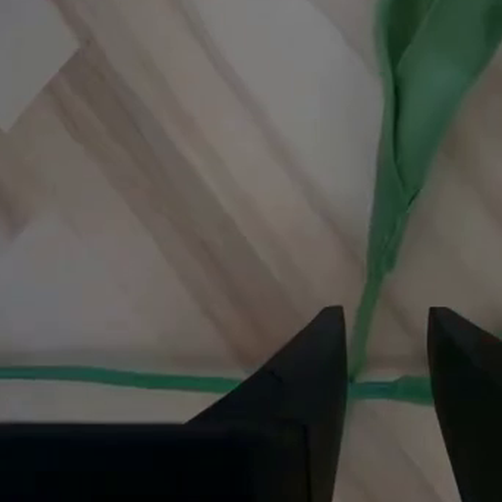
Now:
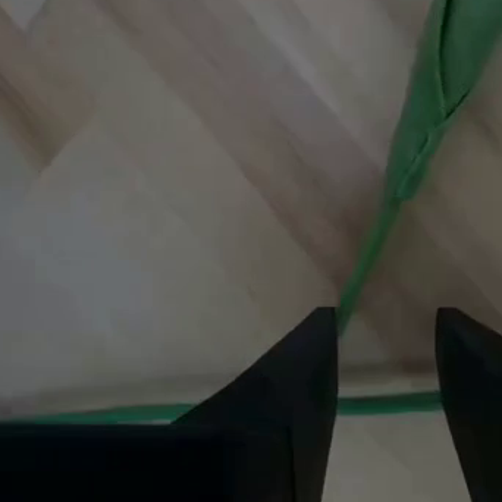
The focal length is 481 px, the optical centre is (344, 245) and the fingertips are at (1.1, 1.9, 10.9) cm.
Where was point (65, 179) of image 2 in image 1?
[27, 247]
